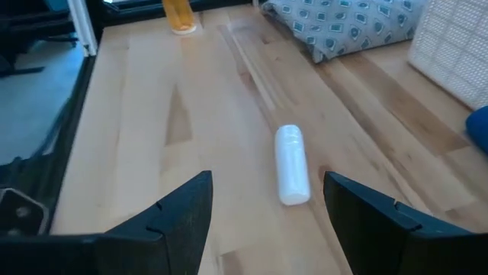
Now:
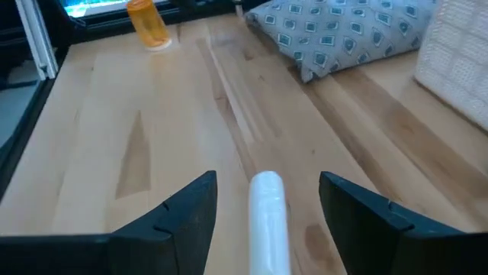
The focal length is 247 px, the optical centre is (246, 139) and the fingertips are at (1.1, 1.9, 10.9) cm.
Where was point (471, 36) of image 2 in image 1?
[453, 25]
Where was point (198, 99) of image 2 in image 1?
[225, 75]
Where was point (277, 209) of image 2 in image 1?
[298, 150]
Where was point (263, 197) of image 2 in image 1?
[286, 142]
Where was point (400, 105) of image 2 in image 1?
[396, 82]
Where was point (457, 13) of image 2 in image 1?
[442, 6]
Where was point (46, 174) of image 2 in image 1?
[104, 130]
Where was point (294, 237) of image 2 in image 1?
[311, 173]
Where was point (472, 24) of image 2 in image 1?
[453, 15]
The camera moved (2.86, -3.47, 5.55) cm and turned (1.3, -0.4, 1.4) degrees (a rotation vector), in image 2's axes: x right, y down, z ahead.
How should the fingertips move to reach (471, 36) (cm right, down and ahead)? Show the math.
Same point in image 1: (453, 25)
Lens distortion: small
Without the rotation = (453, 25) rotated by (-1.3, 0.4, -1.4) degrees = (451, 26)
Disparity in x = 451 - 471 = -20 px
Pixels from centre = 451 - 246 = 205 px
Depth = (focal length * move right - pixels from centre * move ahead) / disparity = (247 * 2.86 - 205 * 5.55) / (-20) = (706.42 - 1137.75) / (-20) = -431.33 / (-20) = 21.6 cm
Right of the camera: about 19.9 cm
Down from the camera: about -9.1 cm
Offset = (right, down, depth) - fingertips = (19.9, -9.1, 21.6) - (1.1, 1.9, 10.9) = (18.8, -11.0, 10.7) cm
Would the fingertips close on that exact spot? no
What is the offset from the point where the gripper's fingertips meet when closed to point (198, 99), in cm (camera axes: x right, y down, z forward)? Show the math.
Same point in image 1: (225, 75)
Lens distortion: small
Without the rotation = (225, 75) rotated by (-1.3, 0.4, -1.4) degrees = (225, 81)
Disparity in x = 225 - 198 = 27 px
Pixels from centre = 225 - 246 = -21 px
Depth = (focal length * move right - pixels from centre * move ahead) / disparity = (247 * 2.86 - (-21) * 5.55) / 27 = (706.42 - (-116.55)) / 27 = 822.97 / 27 = 30.5 cm
Right of the camera = (x - centre x) * depth / focal length = (198 - 246) * 30.5 / 247 = -5.9 cm
Down from the camera = (y - centre y) * depth / focal length = (99 - 139) * 30.5 / 247 = -4.9 cm
Offset = (right, down, depth) - fingertips = (-5.9, -4.9, 30.5) - (1.1, 1.9, 10.9) = (-7.0, -6.8, 19.6) cm
Would the fingertips close on that exact spot? no
